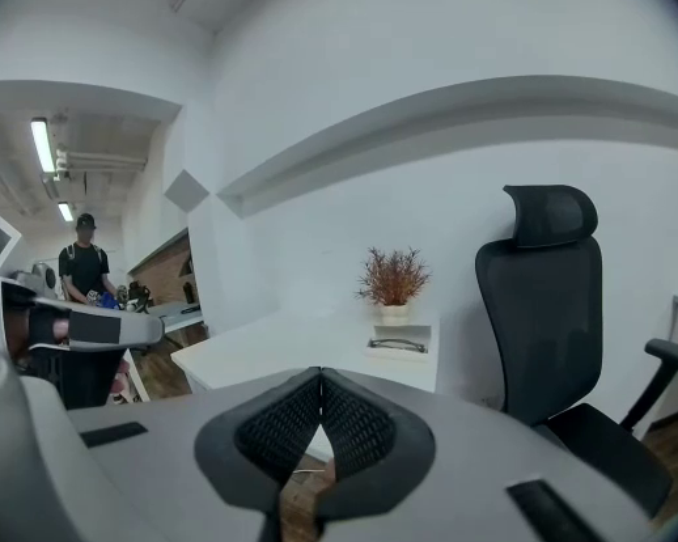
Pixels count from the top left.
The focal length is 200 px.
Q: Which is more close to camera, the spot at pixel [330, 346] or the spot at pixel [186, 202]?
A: the spot at pixel [330, 346]
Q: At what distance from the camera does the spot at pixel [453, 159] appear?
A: 57.5 centimeters
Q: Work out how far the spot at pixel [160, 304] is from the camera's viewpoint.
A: 229.5 centimeters
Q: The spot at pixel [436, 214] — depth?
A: 63.5 centimeters
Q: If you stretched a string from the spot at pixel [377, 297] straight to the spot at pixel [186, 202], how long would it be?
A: 127.5 centimeters
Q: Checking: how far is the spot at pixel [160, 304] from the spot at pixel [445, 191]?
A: 355.5 centimeters
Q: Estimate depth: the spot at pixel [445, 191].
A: 60.9 centimeters
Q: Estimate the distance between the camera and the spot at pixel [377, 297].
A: 66.2 centimeters
